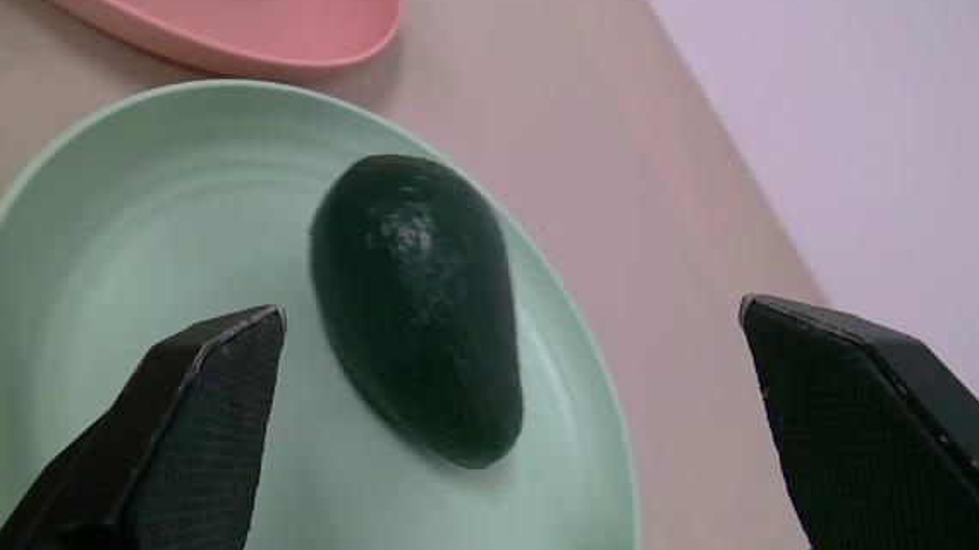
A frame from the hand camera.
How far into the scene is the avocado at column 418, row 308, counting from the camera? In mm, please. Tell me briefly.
The avocado at column 418, row 308 appears at a camera distance of 170 mm.
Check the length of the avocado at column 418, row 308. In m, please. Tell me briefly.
Along its longest axis, the avocado at column 418, row 308 measures 0.082 m.
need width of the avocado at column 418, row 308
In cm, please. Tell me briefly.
The span of the avocado at column 418, row 308 from edge to edge is 5.1 cm.
